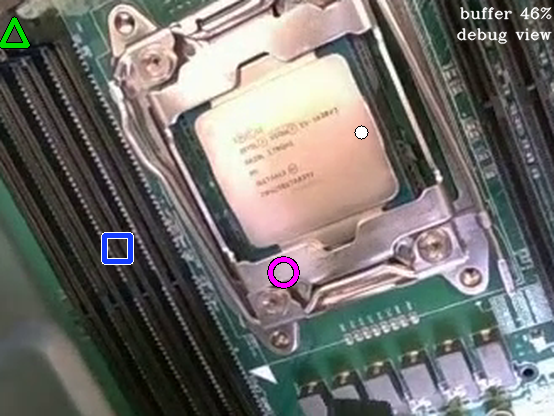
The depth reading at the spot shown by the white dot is 16.1 centimetres.
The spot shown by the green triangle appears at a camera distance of 16.2 centimetres.
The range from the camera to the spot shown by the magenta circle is 17.7 centimetres.
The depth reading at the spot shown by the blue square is 19.2 centimetres.
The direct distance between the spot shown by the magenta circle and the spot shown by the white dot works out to 4.3 centimetres.
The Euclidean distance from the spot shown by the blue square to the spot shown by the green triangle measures 6.3 centimetres.
